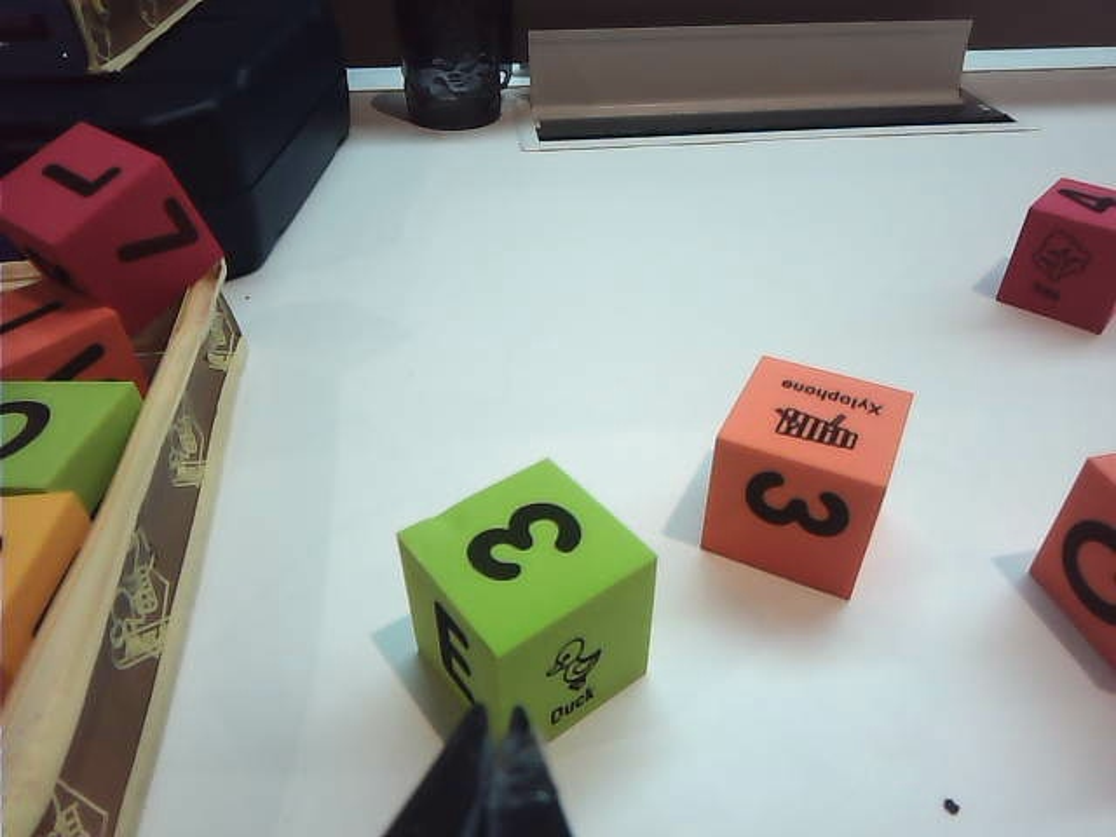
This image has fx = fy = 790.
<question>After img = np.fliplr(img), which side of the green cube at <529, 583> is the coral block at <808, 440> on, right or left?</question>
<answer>Left</answer>
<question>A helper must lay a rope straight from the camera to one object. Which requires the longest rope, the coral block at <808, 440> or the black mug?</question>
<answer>The black mug</answer>
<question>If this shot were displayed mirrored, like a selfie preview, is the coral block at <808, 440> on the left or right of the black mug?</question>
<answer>Left</answer>
